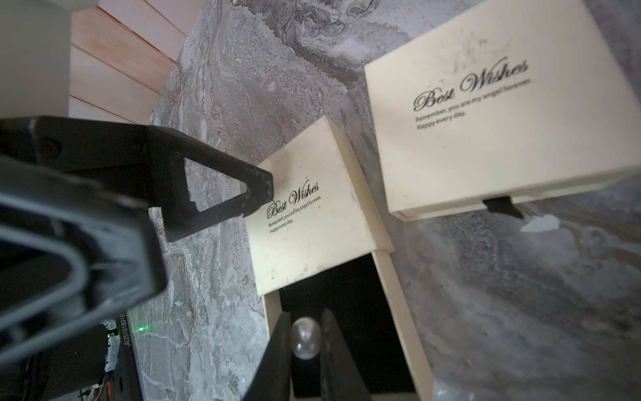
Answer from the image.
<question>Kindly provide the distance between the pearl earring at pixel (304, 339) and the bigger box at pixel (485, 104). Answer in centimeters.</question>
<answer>11.0 cm</answer>
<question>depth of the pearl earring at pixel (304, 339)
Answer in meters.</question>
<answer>0.079 m</answer>
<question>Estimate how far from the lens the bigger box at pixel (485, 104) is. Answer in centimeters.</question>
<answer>9.0 cm</answer>
